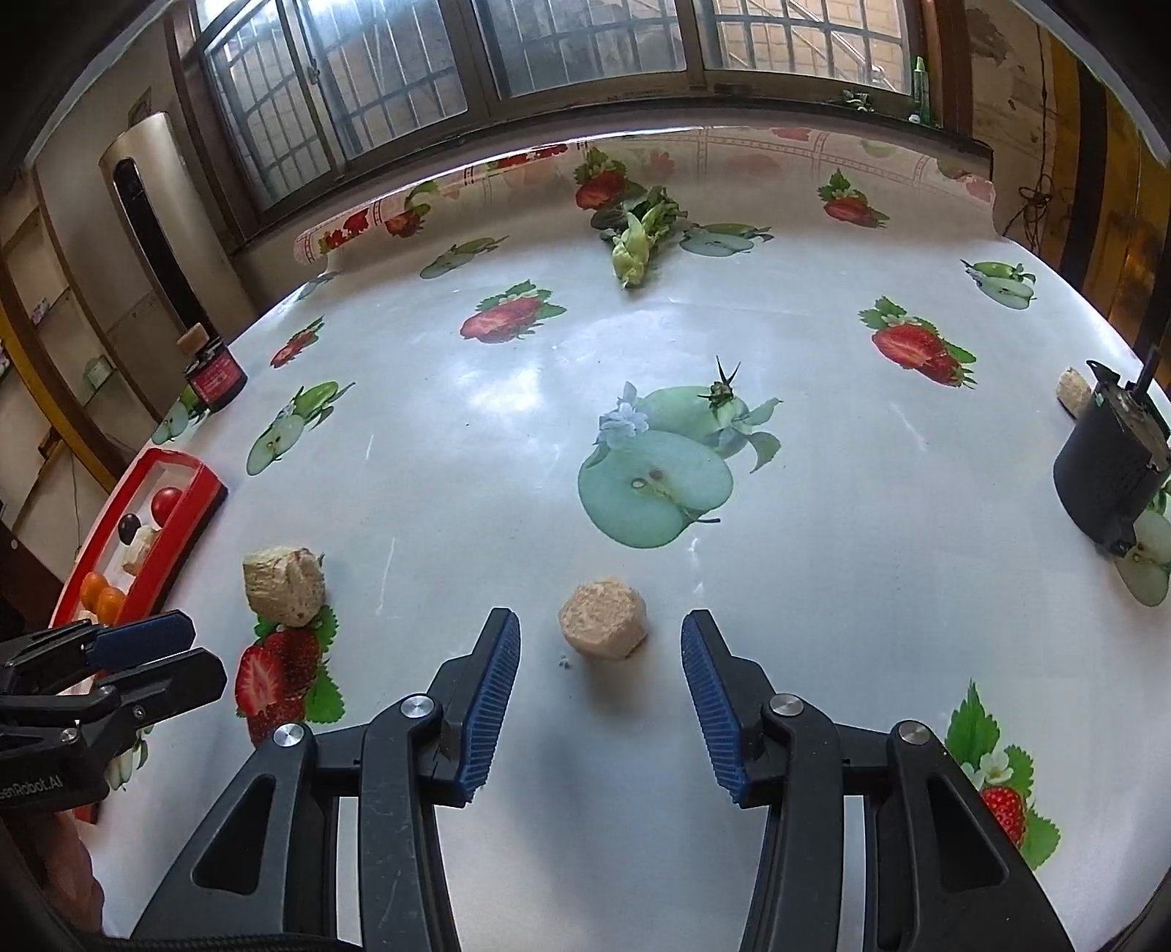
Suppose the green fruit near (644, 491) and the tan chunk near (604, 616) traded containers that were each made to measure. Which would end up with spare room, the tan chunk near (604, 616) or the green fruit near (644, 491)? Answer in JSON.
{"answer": "the tan chunk"}

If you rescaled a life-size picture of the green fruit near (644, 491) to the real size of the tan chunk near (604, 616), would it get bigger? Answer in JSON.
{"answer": "no"}

